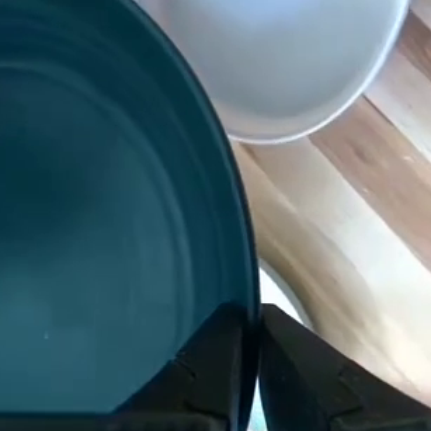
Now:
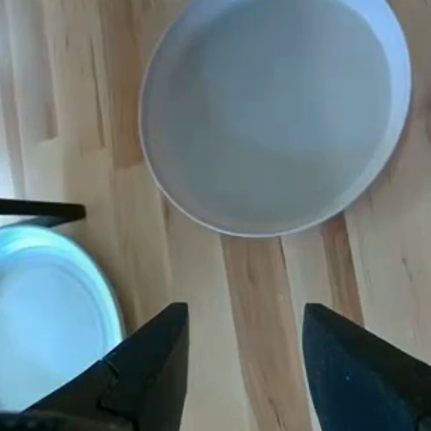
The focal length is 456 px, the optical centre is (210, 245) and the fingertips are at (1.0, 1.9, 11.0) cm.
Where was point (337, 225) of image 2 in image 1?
[418, 33]
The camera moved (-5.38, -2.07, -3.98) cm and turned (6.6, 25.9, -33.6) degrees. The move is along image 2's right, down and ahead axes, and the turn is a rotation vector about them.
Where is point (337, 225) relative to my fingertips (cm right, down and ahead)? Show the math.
Same point in image 1: (418, 33)
Lens distortion: small
With the camera's turn undone = (418, 33) rotated by (-6.6, -25.9, 33.6) degrees = (260, 186)
Disparity in x = 260 - 337 = -77 px
Pixels from centre = 260 - 210 = 50 px
Depth = (focal length * move right - pixels from centre * move ahead) / disparity = (456 * (-5.38) - 50 * (-3.98)) / (-77) = (-2453.28 - (-199)) / (-77) = -2254.28 / (-77) = 29.3 cm
Right of the camera = (x - centre x) * depth / focal length = (337 - 210) * 29.3 / 456 = 8.2 cm
Down from the camera = (y - centre y) * depth / focal length = (225 - 245) * 29.3 / 456 = -1.3 cm
From the fingertips = (right, down, depth) - fingertips = (8.2, -1.3, 29.3) - (1.0, 1.9, 11.0) = (7.2, -3.2, 18.3) cm
Would closing now pinch that exact spot? no
